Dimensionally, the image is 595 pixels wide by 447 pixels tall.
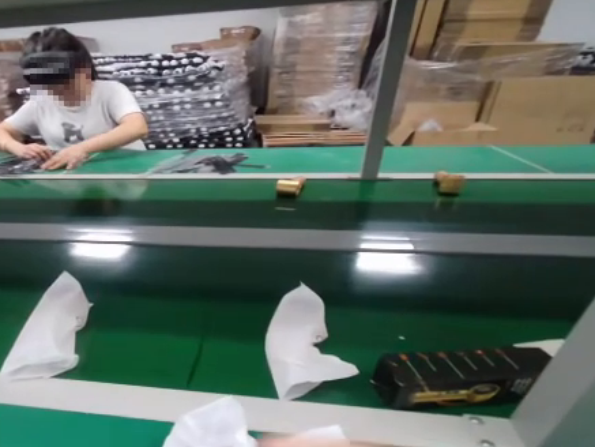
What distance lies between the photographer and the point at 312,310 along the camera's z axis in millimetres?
469

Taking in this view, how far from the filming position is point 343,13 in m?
4.98

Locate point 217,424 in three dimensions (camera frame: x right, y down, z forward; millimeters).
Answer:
(-55, 191, 291)

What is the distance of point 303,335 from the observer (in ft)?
1.44

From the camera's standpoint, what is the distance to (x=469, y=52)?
4069mm

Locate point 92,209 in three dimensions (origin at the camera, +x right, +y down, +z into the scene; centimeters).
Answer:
(-80.1, -8.0, 157.2)

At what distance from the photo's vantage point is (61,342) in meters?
0.38

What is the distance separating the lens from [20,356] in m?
0.35

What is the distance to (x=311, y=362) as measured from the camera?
1.316 ft

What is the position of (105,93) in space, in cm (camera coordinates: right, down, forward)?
(-60.7, -55.6, 130.6)

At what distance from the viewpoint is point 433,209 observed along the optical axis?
41.17 inches

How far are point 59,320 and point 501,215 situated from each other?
0.90m

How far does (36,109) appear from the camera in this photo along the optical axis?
1286 millimetres
